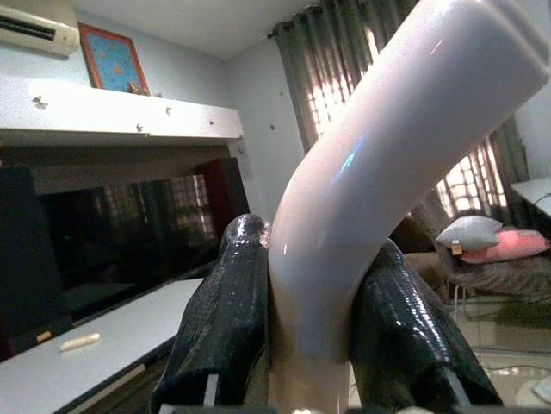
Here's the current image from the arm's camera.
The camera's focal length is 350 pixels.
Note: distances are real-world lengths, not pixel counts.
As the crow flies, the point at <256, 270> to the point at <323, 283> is 1.4 centimetres.
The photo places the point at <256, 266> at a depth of 7.1 centimetres.
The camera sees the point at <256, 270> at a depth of 7.0 centimetres.
